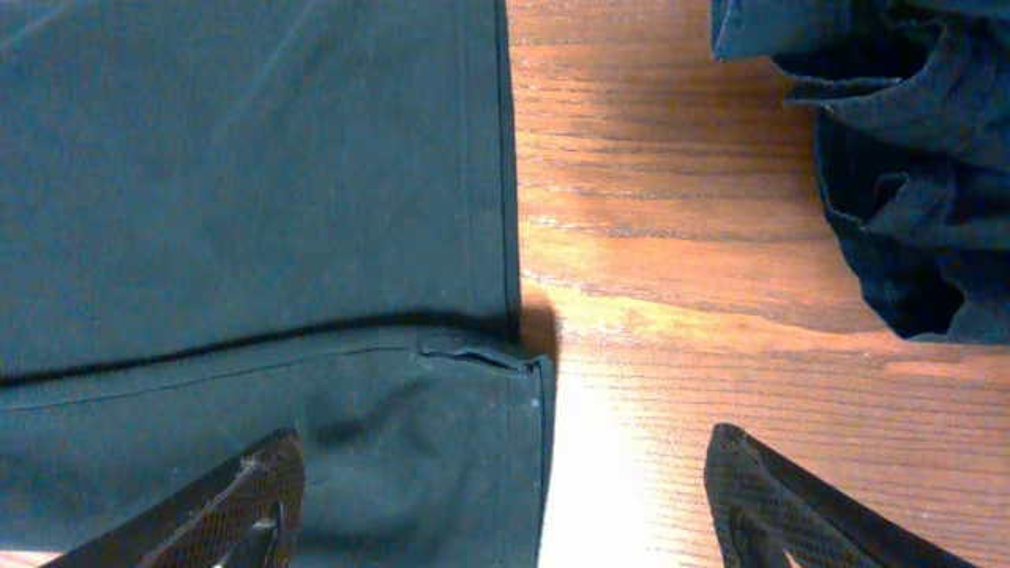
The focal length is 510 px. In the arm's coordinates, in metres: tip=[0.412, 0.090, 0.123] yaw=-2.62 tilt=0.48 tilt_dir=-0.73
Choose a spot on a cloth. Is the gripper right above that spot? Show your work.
Cloth: pixel (895, 63)
Where the gripper would land: (550, 370)
Error right in the image ≈ 0.110 m
Error up in the image ≈ 0.105 m
Image right, in the arm's axes = (cos(yaw), sin(yaw)) = (cos(-2.62), sin(-2.62)) = (-0.867, -0.498)
Image up, in the arm's axes = (-sin(yaw), cos(yaw)) = (0.498, -0.867)
Move = error right × image right + error up × image up = 0.110 × (-0.867, -0.498) + 0.105 × (0.498, -0.867) = (-0.043, -0.146) m
New position = tip + move = (0.412, 0.090) + (-0.043, -0.146) = (0.369, -0.056) m
Distance to move = √((-0.043)² + (-0.146)²) = 0.152 m
Lined up (within 0.02 m)? 0.152 ≥ 0.02, so no
